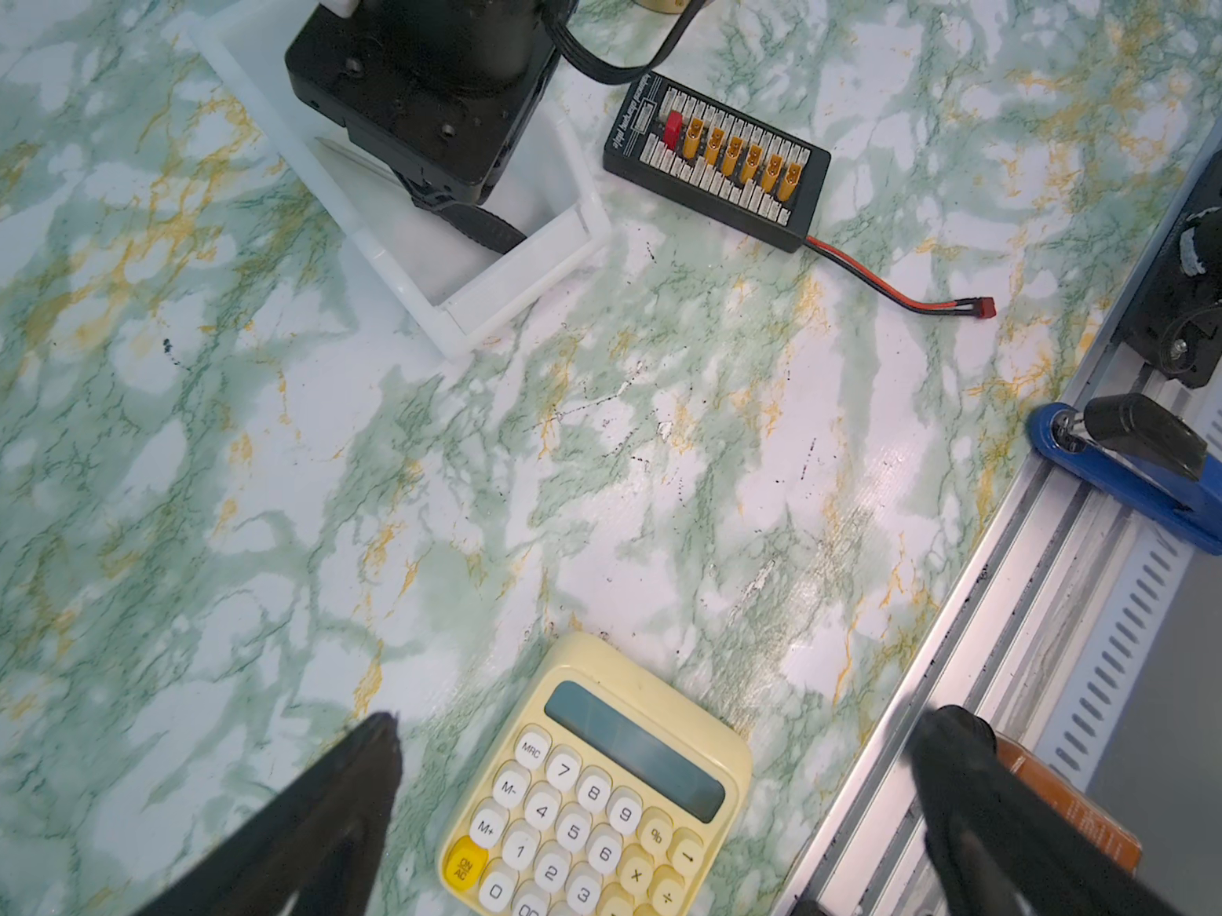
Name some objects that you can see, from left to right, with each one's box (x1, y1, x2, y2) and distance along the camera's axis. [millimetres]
- white plastic tray: [190, 0, 610, 357]; 308 mm
- black charging board: [603, 72, 830, 252]; 354 mm

